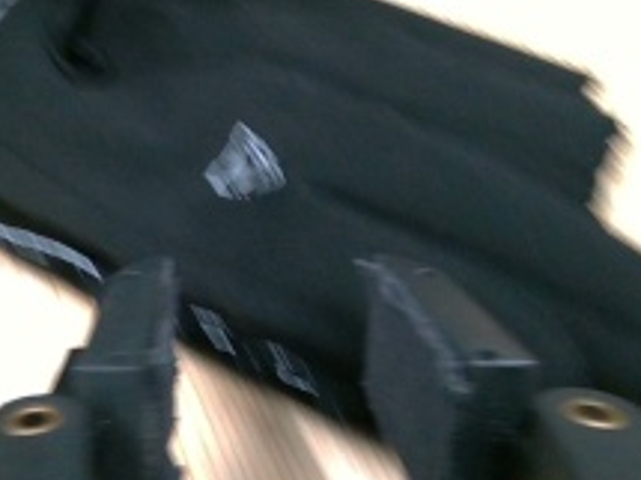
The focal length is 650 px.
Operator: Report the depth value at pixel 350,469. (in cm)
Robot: 12.7 cm
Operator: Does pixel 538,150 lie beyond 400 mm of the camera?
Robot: No
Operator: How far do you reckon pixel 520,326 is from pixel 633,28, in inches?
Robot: 5.0 in
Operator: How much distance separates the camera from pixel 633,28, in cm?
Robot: 20.3 cm
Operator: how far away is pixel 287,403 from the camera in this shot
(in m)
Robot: 0.128 m
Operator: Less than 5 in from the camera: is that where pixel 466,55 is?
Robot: No
